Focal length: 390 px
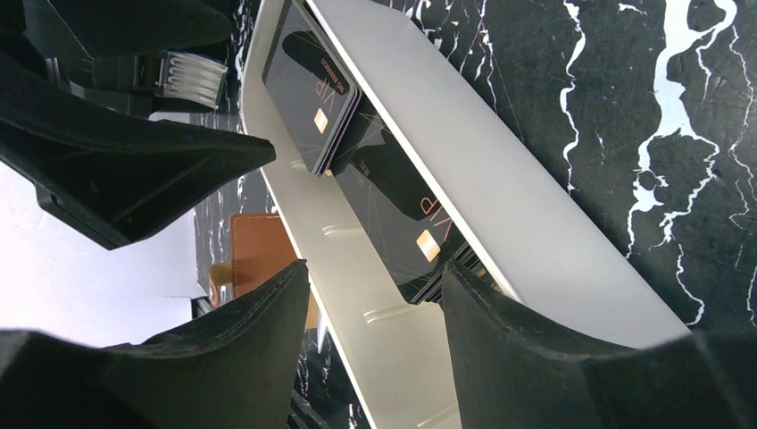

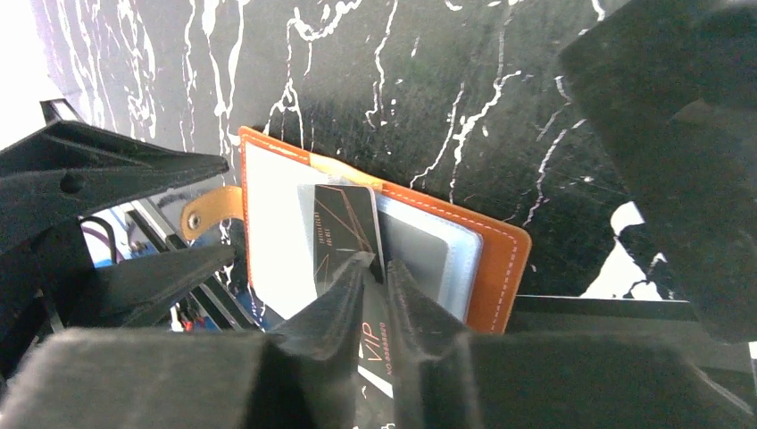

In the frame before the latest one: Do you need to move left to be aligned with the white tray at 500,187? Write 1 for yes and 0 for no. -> 0
